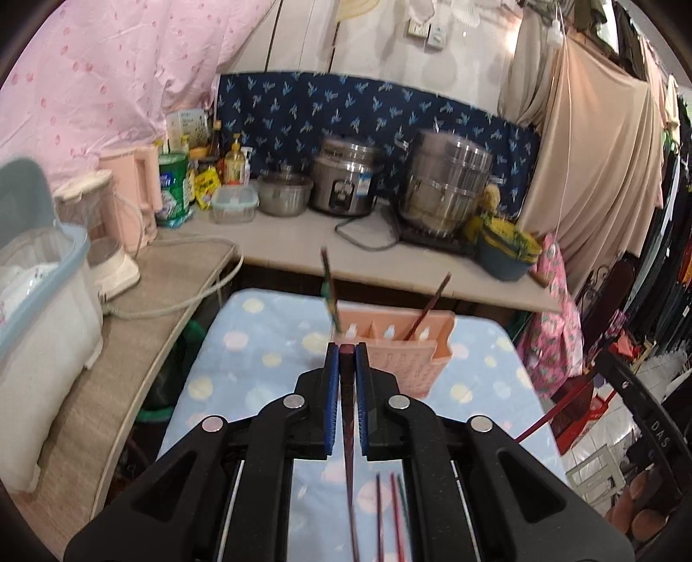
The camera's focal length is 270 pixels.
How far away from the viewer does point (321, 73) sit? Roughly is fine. Around 81 cm.
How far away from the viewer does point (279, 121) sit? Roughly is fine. Around 95 cm.
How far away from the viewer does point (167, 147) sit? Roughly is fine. Around 73 cm.
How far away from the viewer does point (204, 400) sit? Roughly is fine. Around 34 cm.
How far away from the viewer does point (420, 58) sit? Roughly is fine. Around 84 cm.
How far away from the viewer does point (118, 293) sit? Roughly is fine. Around 38 cm.
